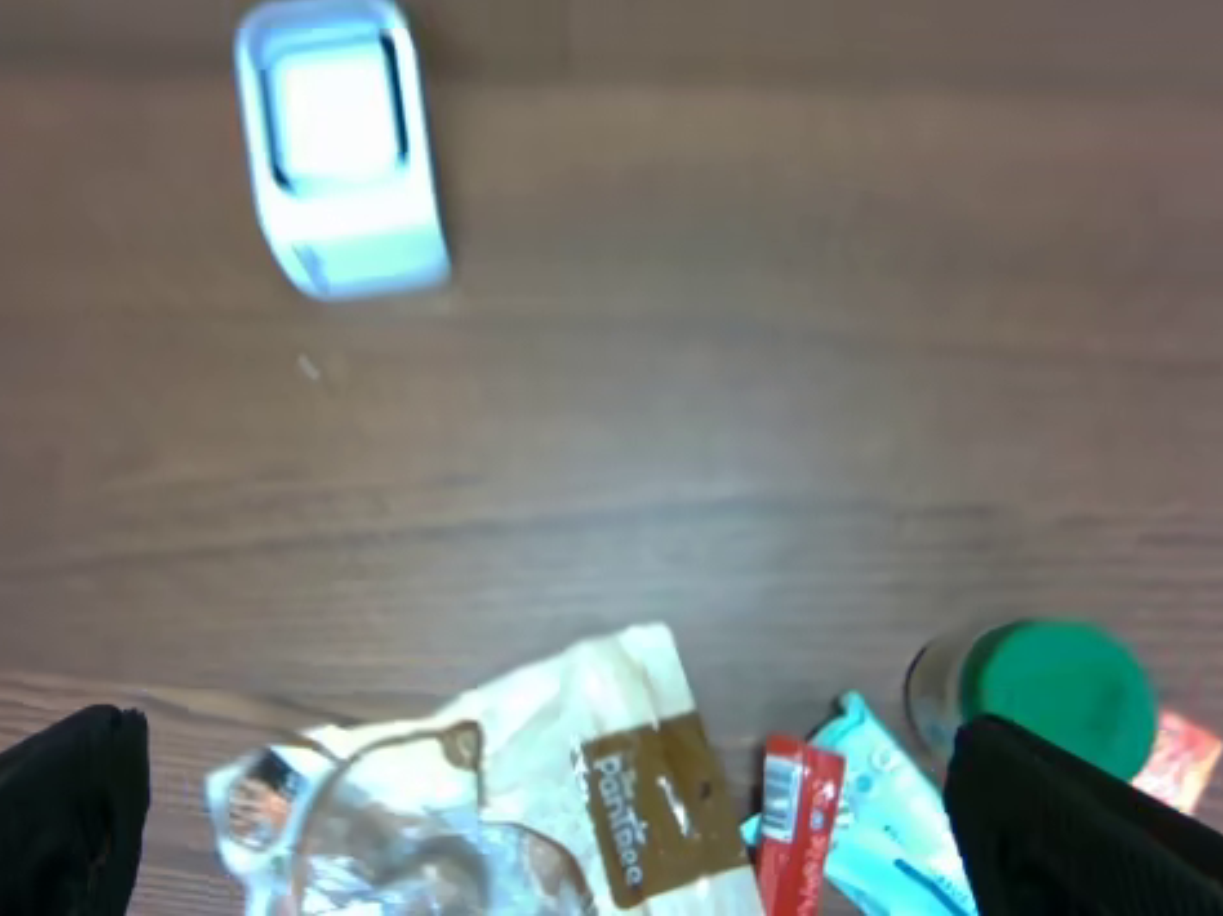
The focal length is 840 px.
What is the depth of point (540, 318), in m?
0.463
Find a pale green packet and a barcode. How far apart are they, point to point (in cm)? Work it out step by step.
Pale green packet: at (896, 873), depth ≈ 34.7 cm
Barcode: at (780, 790), depth ≈ 36.1 cm
Gap in the image plane ≈ 5.4 cm
Depth gap = 36.1 - 34.7 = 1.4 cm
Straight-line distance = sqrt(gap in the image plane^2 + depth gap^2) = sqrt(5.4^2 + 1.4^2) = 5.6 cm
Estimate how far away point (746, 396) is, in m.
0.442
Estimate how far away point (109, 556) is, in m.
0.443
